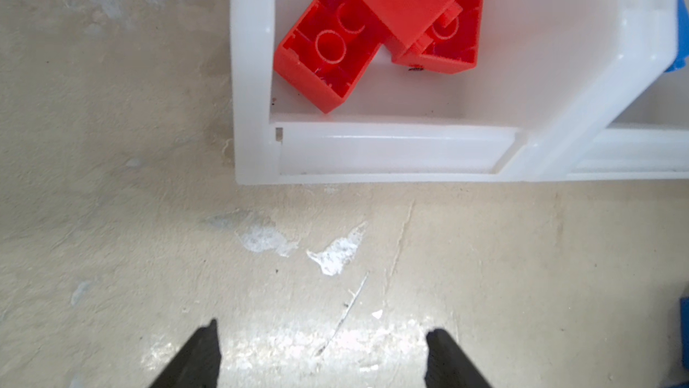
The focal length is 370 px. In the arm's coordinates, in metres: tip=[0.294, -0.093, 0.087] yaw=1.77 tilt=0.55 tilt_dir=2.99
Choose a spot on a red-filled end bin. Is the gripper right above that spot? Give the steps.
Red-filled end bin: pixel (255, 51)
Spot straight below the gripper: (289, 272)
Offset right in the picture ≈ -0.017 m
Offset up in the picture ≈ 0.072 m
Picture right, in the arm's axes = (cos(yaw), sin(yaw)) = (cos(1.77), sin(1.77)) = (-0.198, 0.980)
Picture up, in the arm's axes = (-sin(yaw), cos(yaw)) = (-0.980, -0.198)
Move = offset right × picture right + offset up × picture up = -0.017 × (-0.198, 0.980) + 0.072 × (-0.980, -0.198) = (-0.067, -0.031) m
New position = tip + move = (0.294, -0.093) + (-0.067, -0.031) = (0.227, -0.124) m
Length of the move = √((-0.067)² + (-0.031)²) = 0.074 m
Lined up (within 0.02 m)? 0.074 ≥ 0.02, so no
